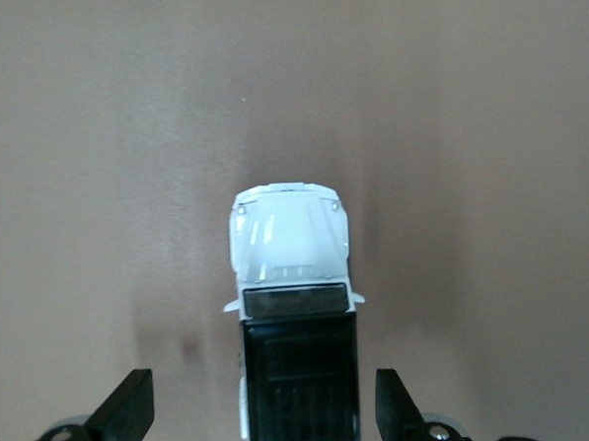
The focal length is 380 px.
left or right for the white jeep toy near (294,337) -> right
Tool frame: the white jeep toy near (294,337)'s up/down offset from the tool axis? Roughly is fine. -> up by 1 inch
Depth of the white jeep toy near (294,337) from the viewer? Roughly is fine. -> 5 inches
